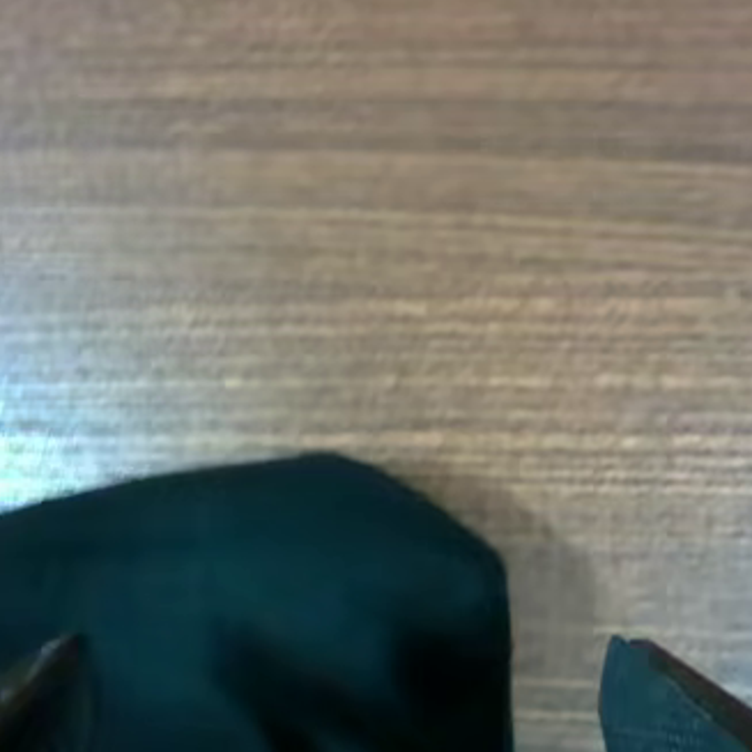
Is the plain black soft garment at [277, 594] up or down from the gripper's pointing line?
It's down in the gripper's frame.

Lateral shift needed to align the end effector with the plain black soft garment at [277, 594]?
1.7cm left, more or less.

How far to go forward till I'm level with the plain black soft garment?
Approximately 4.1cm.

